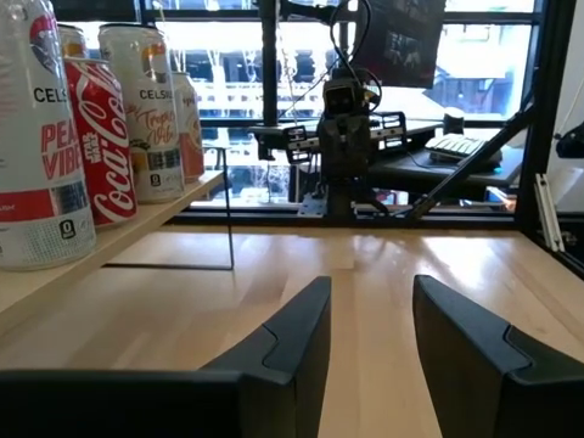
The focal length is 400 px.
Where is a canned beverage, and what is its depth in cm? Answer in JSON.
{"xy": [133, 49], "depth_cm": 33.1}
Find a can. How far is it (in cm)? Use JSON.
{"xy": [9, 114], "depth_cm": 20.2}
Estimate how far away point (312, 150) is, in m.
0.60
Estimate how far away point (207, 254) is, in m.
0.63
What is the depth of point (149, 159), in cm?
36.0
